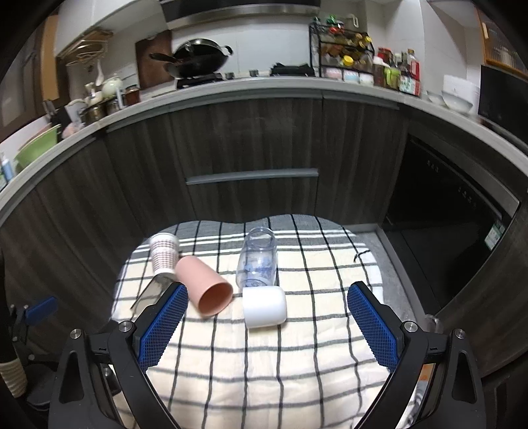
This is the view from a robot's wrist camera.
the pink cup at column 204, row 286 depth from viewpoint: 30.2 cm
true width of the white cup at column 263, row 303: 6.5 cm
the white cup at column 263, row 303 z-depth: 28.8 cm
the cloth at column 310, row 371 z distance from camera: 25.0 cm
